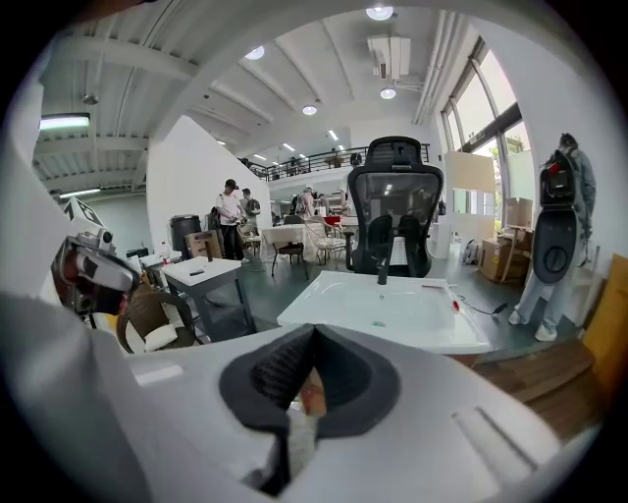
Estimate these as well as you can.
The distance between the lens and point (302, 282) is 6.1 feet.
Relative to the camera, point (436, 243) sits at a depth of 7.7 feet.
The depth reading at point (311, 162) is 20.6 feet.
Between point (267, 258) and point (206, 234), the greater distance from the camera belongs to point (206, 234).
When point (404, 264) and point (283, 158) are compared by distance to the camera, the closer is point (404, 264).
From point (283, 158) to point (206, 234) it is 18.8 feet.
